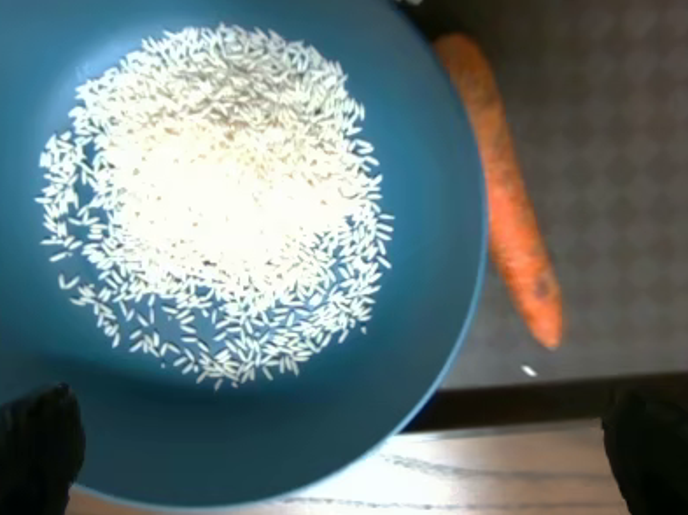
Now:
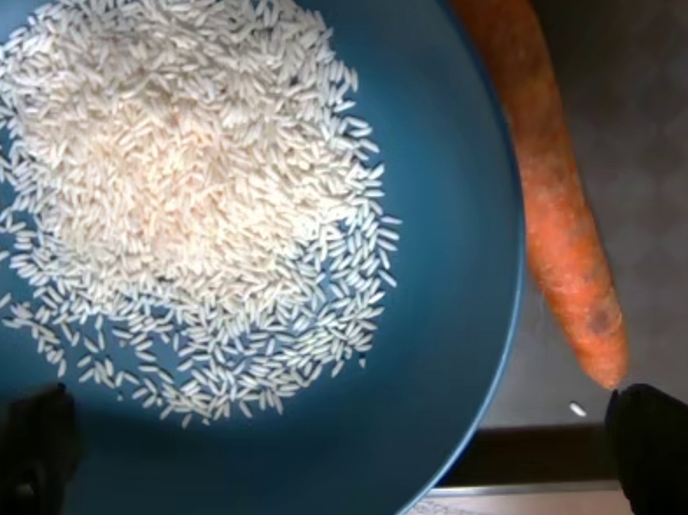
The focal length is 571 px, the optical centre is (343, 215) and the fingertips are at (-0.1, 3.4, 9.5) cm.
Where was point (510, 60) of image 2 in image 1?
[473, 95]
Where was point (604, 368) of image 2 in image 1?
[546, 328]
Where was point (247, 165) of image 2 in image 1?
[283, 171]
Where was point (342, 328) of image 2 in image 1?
[347, 303]
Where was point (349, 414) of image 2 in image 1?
[348, 374]
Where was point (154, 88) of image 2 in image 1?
[216, 112]
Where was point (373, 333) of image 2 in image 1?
[372, 306]
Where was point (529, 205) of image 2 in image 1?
[489, 199]
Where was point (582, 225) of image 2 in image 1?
[526, 214]
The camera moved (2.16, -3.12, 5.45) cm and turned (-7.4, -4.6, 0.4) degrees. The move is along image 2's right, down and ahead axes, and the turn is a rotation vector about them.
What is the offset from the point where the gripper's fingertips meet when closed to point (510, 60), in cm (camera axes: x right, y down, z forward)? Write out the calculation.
Match in image 1: (473, 95)
Lens distortion: small
With the camera's turn undone = (473, 95) rotated by (7.4, 4.6, -0.4) degrees = (527, 11)
Shift in y = 11 − 60 = -49 px
Pixels from centre = 11 − 215 = -204 px
Depth = (focal length × move down − pixels from centre × move ahead) / shift = (571 × (-3.12) − (-204) × 5.45) / (-49) = (-1781.52 − (-1111.8)) / (-49) = -669.72 / (-49) = 13.7 cm
Right of the camera = (x − centre x) × depth / focal length = (510 − 343) × 13.7 / 571 = 4.0 cm
Down from the camera = (y − centre y) × depth / focal length = (60 − 215) × 13.7 / 571 = -3.7 cm
Offset = (right, down, depth) − fingertips = (4.0, -3.7, 13.7) − (-0.1, 3.4, 9.5) = (4.1, -7.1, 4.2) cm
Between the fingers? no
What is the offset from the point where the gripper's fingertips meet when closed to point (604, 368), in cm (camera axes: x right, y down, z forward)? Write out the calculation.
Match in image 1: (546, 328)
Lens distortion: small
With the camera's turn undone = (546, 328) rotated by (7.4, 4.6, -0.4) degrees = (596, 254)
Shift in y = 254 − 368 = -114 px
Pixels from centre = 254 − 215 = 39 px
Depth = (focal length × move down − pixels from centre × move ahead) / shift = (571 × (-3.12) − 39 × 5.45) / (-114) = (-1781.52 − 212.55) / (-114) = -1994.07 / (-114) = 17.5 cm
Right of the camera = (x − centre x) × depth / focal length = (604 − 343) × 17.5 / 571 = 8.0 cm
Down from the camera = (y − centre y) × depth / focal length = (368 − 215) × 17.5 / 571 = 4.7 cm
Offset = (right, down, depth) − fingertips = (8.0, 4.7, 17.5) − (-0.1, 3.4, 9.5) = (8.1, 1.3, 8.0) cm
Between the fingers? no
